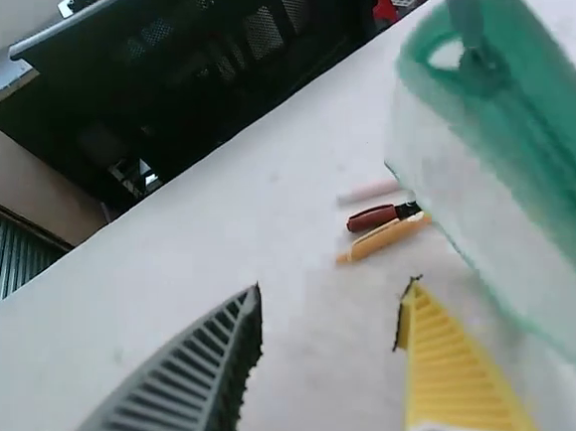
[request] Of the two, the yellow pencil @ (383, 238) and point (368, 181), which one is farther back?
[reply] point (368, 181)
